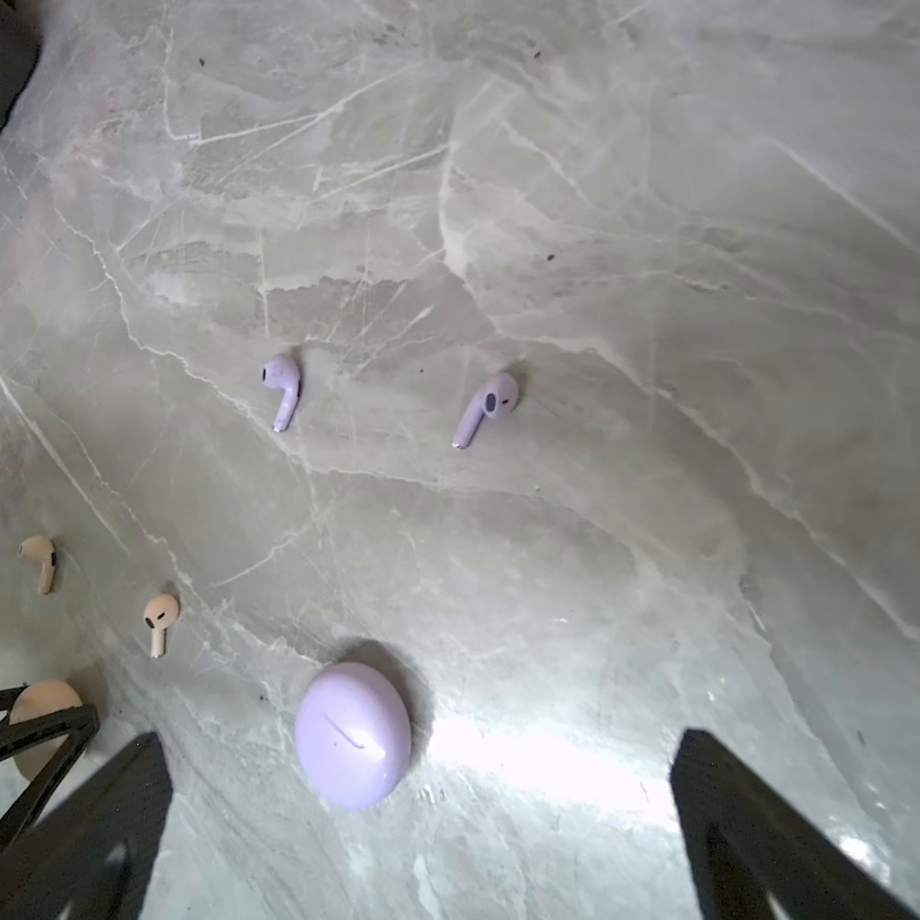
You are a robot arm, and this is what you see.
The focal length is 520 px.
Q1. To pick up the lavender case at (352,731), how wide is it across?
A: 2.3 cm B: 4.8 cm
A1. B

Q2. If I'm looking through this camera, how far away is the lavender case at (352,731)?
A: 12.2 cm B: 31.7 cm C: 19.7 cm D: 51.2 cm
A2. C

